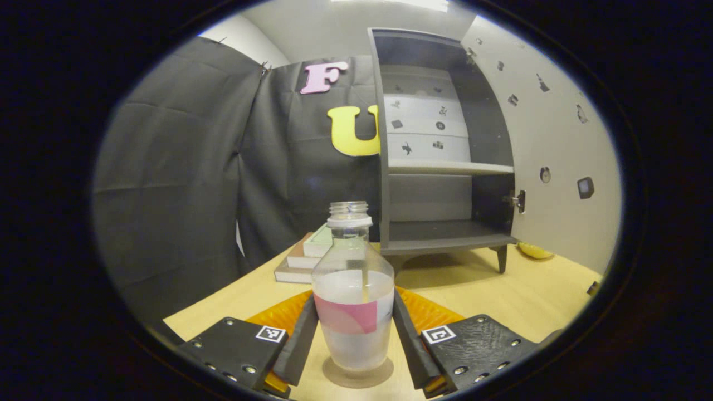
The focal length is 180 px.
**Question:** Estimate depth: point (267, 285). Report lengths in mm. Leave out the unit.
**Answer:** 405

**Question:** Estimate depth: point (484, 108). Report lengths in mm. Leave out the unit.
**Answer:** 404

**Question:** Estimate depth: point (417, 200). Report lengths in mm. Leave out the unit.
**Answer:** 639

